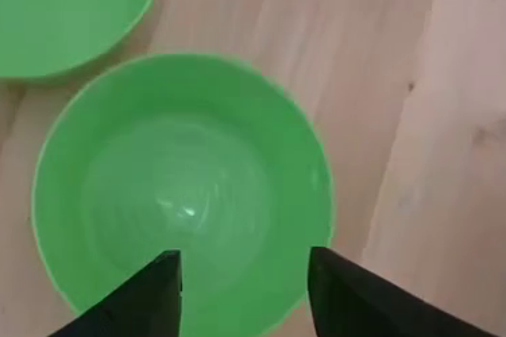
Looking at this shot, are the fingertips on the right side of the top green bowl at 12,11?
Options: No | Yes
Answer:
Yes
In this photo, is the gripper on the left or the right side of the plain green mini bowl at 184,167?
Options: right | left
Answer:
right
Should the gripper move up or down in the image if it needs to get closer to the top green bowl at 12,11?
Options: up | down
Answer:
up
Will moving the gripper forward by 2 inches overshoot the plain green mini bowl at 184,167 at the fingertips?
Options: Yes | No
Answer:
No
